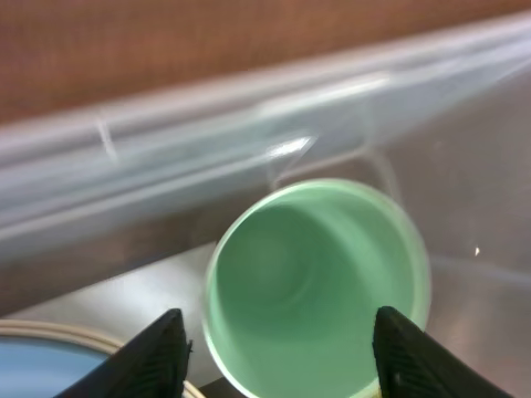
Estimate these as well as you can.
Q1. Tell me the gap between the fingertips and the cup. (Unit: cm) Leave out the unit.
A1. 11.1

